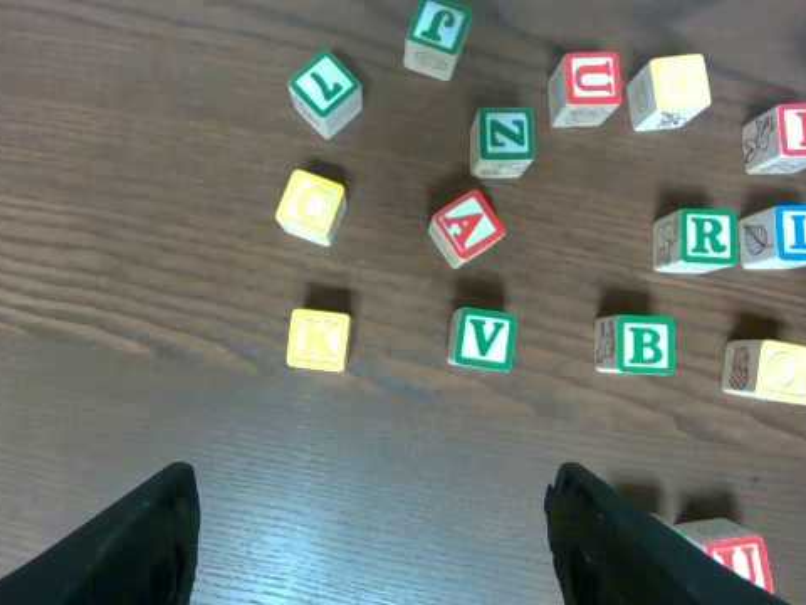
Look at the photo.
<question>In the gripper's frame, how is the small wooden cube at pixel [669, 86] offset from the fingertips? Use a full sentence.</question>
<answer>Using the gripper's own axes, the move from the fingertips to the small wooden cube at pixel [669, 86] is 16.4 centimetres right, 4.8 centimetres up and 24.7 centimetres forward.</answer>
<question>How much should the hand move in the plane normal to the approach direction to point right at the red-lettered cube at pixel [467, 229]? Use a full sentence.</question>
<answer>In the gripper's own frame, pointing the fingers straight at the red-lettered cube at pixel [467, 229] calls for a shift of 5.3 centimetres right and 2.0 centimetres down.</answer>
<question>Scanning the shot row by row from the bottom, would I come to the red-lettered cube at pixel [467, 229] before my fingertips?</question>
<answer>No.</answer>
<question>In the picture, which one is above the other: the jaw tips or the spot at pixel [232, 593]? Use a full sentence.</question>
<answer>In the picture, the jaw tips are above the spot at pixel [232, 593].</answer>
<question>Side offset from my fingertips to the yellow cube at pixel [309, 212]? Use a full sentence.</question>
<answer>The TCP must translate sideways to align with the yellow cube at pixel [309, 212], by 3.1 centimetres left.</answer>
